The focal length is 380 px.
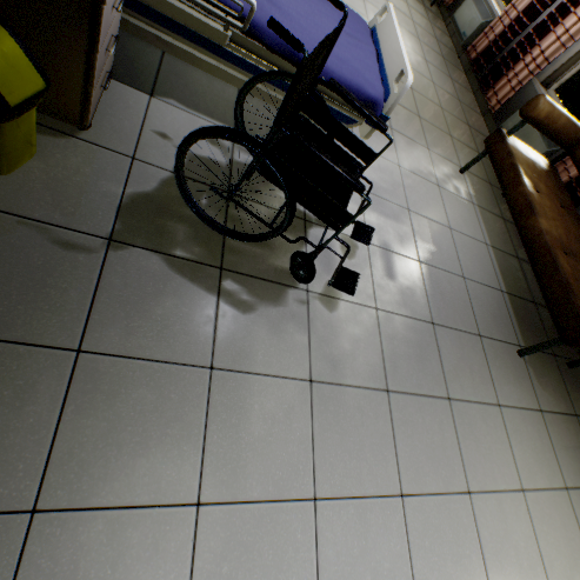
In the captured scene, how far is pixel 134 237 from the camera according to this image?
173cm

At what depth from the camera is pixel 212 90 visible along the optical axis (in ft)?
7.95

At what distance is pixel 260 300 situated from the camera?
6.29 ft

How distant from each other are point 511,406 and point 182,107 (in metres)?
2.89

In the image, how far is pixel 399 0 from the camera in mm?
5422

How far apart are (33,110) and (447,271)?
2.70 m

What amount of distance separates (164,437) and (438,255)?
7.75 feet

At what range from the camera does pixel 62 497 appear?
124cm

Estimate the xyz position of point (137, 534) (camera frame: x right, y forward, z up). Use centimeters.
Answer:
(-50, 129, -80)

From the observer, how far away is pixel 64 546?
3.92ft

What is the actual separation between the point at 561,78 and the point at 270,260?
15.2 ft

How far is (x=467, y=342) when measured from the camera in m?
2.63

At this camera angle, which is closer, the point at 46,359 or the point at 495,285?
the point at 46,359

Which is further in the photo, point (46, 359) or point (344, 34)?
point (344, 34)

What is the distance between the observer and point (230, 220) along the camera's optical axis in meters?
2.04

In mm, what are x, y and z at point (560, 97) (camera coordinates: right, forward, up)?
(3210, 4227, 2290)

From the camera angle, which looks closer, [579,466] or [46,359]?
[46,359]

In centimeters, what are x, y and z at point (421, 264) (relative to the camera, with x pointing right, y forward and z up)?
(99, 276, 20)

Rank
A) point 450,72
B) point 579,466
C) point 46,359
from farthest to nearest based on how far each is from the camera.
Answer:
point 450,72
point 579,466
point 46,359

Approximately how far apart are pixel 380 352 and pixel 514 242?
8.36 ft

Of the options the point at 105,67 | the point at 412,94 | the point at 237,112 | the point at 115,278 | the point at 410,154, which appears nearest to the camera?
the point at 115,278

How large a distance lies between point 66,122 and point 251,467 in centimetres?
171

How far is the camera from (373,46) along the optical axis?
2.52 m
